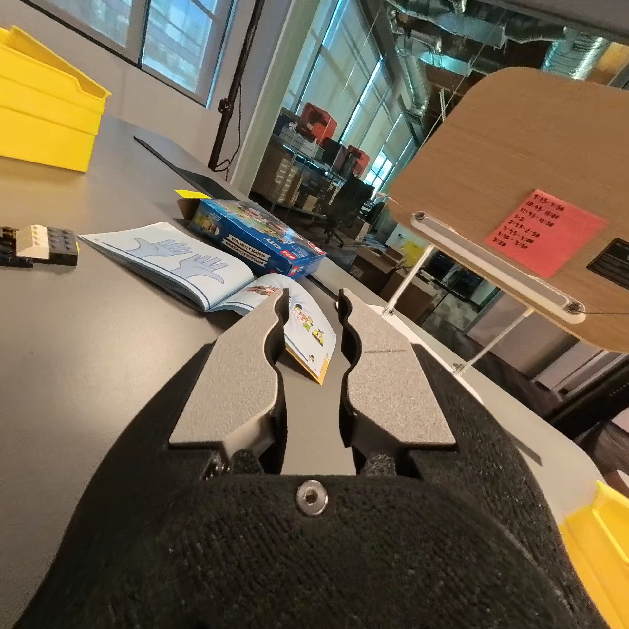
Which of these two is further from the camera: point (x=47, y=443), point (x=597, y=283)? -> I'd go with point (x=597, y=283).
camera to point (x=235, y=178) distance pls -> I'd say 3362 millimetres.
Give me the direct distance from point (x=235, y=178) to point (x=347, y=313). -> About 3822 millimetres apart.
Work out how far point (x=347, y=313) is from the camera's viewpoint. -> Around 116 millimetres.
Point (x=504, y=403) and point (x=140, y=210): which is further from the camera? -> The more distant is point (x=504, y=403).
